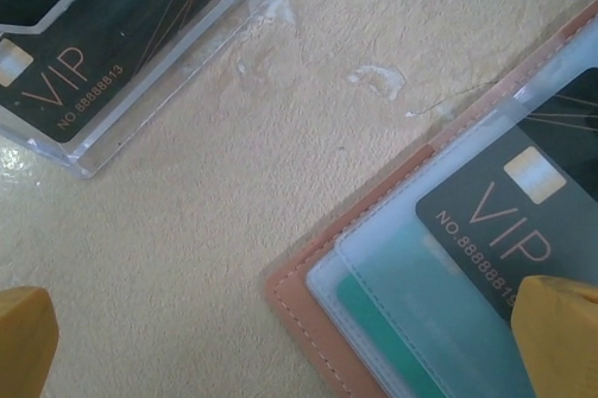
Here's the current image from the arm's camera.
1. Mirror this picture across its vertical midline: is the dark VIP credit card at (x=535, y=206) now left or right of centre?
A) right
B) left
B
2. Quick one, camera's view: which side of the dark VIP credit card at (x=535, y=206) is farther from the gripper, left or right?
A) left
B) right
B
